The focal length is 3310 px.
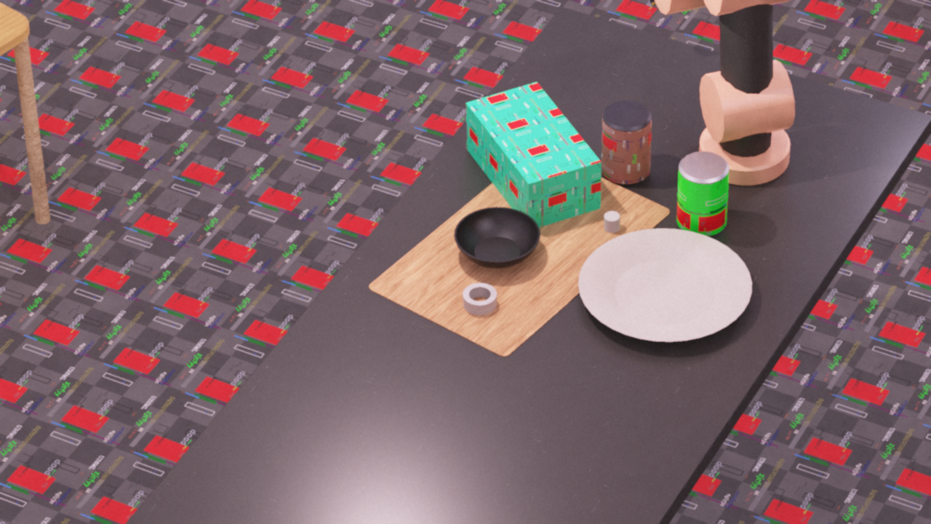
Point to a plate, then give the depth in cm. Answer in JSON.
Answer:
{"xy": [665, 284], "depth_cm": 481.5}

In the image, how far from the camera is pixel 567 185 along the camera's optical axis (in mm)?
4897

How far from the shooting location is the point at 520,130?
16.260 ft

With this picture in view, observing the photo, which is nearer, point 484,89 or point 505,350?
point 505,350

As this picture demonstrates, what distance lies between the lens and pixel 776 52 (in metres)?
6.664

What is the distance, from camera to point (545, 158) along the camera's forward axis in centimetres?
490.5

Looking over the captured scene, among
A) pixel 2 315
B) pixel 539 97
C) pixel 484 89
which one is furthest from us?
pixel 484 89

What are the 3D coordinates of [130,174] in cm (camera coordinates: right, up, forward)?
(-64.6, 16.9, 639.4)

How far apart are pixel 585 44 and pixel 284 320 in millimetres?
1050

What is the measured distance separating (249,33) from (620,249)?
2042 millimetres

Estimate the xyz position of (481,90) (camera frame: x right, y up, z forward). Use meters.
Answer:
(0.031, 0.340, 6.581)

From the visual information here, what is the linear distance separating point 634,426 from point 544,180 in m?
0.459

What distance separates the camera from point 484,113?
4988 millimetres

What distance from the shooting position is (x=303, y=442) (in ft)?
15.026

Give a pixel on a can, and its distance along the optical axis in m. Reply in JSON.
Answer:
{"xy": [702, 193], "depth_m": 4.845}

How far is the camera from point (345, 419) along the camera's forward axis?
461.5 cm

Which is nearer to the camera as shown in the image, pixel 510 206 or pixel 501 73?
pixel 510 206

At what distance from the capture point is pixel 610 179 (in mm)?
4997

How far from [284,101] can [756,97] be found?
5.979 feet
